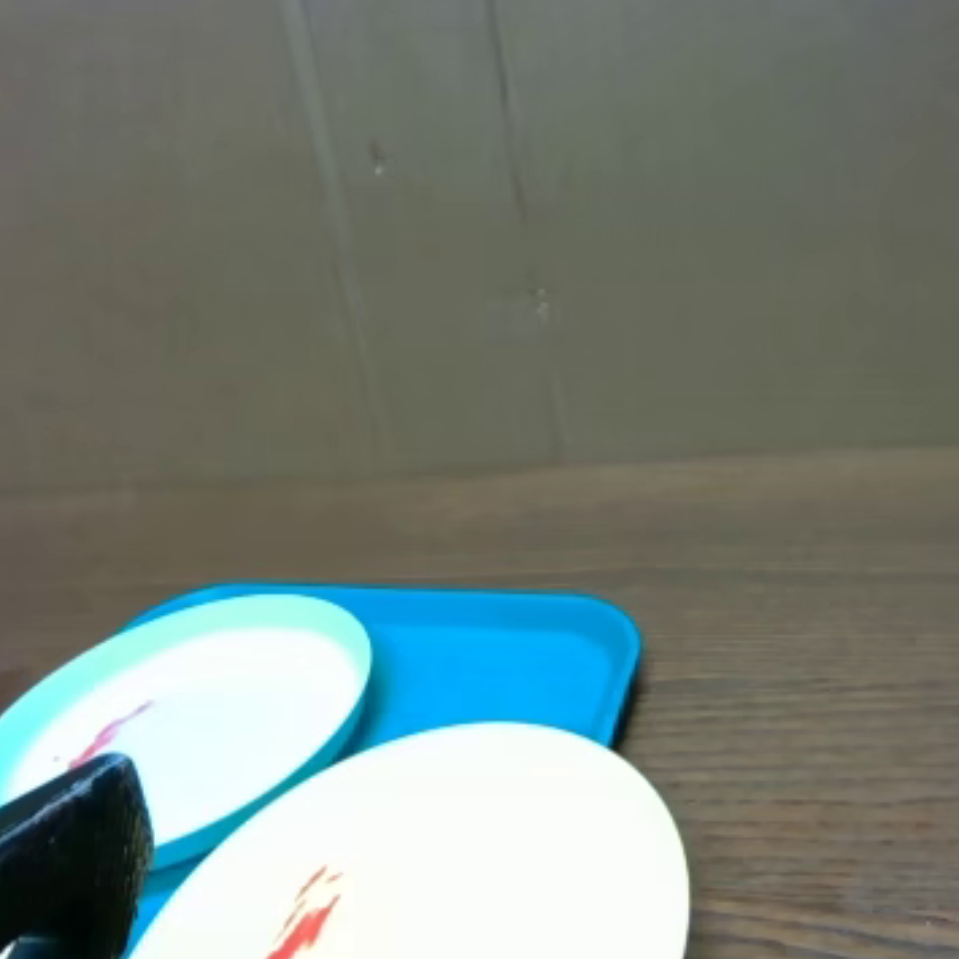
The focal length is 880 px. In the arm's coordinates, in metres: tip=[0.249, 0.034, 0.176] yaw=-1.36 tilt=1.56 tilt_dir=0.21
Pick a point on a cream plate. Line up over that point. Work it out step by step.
Cream plate: pixel (490, 838)
Spot straight below the gripper: below the image
Gap right in the image ≈ -0.053 m
Gap up in the image ≈ 0.161 m
Image right, in the arm's axes = (cos(yaw), sin(yaw)) = (cos(-1.36), sin(-1.36)) = (0.209, -0.978)
Image up, in the arm's axes = (-sin(yaw), cos(yaw)) = (0.978, 0.209)
Move = gap right × image right + gap up × image up = -0.053 × (0.209, -0.978) + 0.161 × (0.978, 0.209) = (0.146, 0.085) m
New position = tip + move = (0.249, 0.034) + (0.146, 0.085) = (0.395, 0.119) m
Distance to move = √(0.146² + 0.085²) = 0.169 m
Lined up already (within 0.02 m)? 0.169 ≥ 0.02, so no
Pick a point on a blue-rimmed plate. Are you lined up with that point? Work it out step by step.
Blue-rimmed plate: pixel (168, 717)
Spot straight below the gripper: below the image
Gap right in the image ≈ -0.225 m
Gap up in the image ≈ 0.270 m
Image right, in the arm's axes = (cos(yaw), sin(yaw)) = (cos(-1.36), sin(-1.36)) = (0.209, -0.978)
Image up, in the arm's axes = (-sin(yaw), cos(yaw)) = (0.978, 0.209)
Move = gap right × image right + gap up × image up = -0.225 × (0.209, -0.978) + 0.270 × (0.978, 0.209) = (0.217, 0.276) m
New position = tip + move = (0.249, 0.034) + (0.217, 0.276) = (0.466, 0.310) m
Distance to move = √(0.217² + 0.276²) = 0.351 m
Lined up (within 0.02 m)? 0.351 ≥ 0.02, so no
